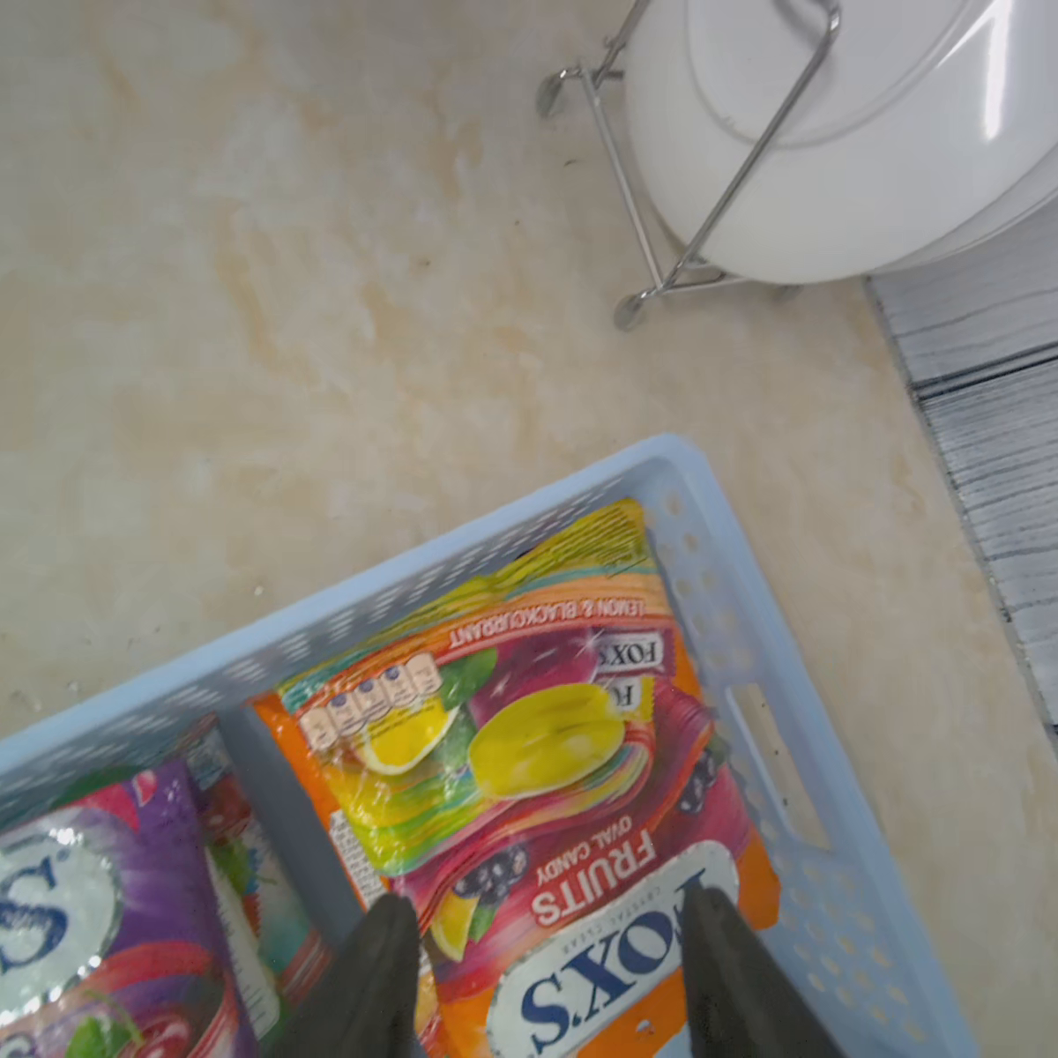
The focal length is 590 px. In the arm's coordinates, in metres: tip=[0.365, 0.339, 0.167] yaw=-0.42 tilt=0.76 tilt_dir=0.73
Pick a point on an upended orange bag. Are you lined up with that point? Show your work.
Upended orange bag: pixel (508, 751)
Spot straight below the gripper: (447, 809)
Offset right in the picture ≈ 0.017 m
Offset up in the picture ≈ 0.015 m
Picture right, in the arm's axes = (cos(yaw), sin(yaw)) = (cos(-0.42), sin(-0.42)) = (0.913, -0.408)
Picture up, in the arm's axes = (-sin(yaw), cos(yaw)) = (0.408, 0.913)
Move = offset right · picture right + offset up · picture up = 0.017 · (0.913, -0.408) + 0.015 · (0.408, 0.913) = (0.022, 0.007) m
Target = tip + move = (0.365, 0.339) + (0.022, 0.007) = (0.387, 0.346) m
Distance to move = √(0.022² + 0.007²) = 0.023 m
Lined up (within 0.02 m)? 0.023 ≥ 0.02, so no
